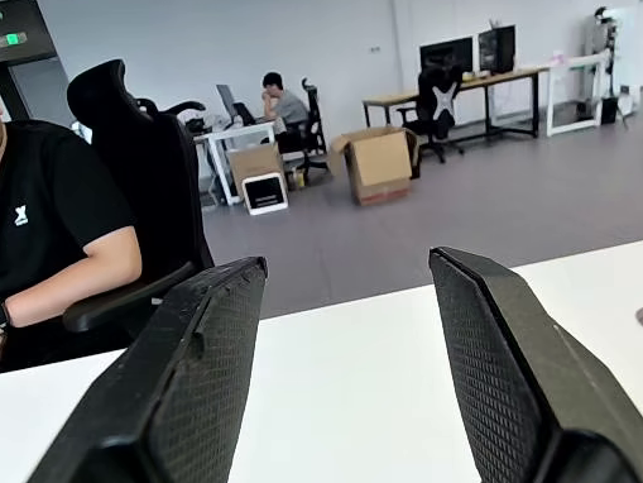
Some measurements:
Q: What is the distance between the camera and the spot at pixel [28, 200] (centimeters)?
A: About 83.7 centimeters.
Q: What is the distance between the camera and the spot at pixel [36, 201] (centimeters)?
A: About 84.0 centimeters.
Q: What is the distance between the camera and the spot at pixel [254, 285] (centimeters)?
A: About 9.2 centimeters.
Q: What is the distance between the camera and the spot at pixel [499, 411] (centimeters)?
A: About 6.3 centimeters.
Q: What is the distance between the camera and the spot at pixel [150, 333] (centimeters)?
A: About 6.3 centimeters.
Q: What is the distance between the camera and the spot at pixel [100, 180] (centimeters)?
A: About 86.5 centimeters.
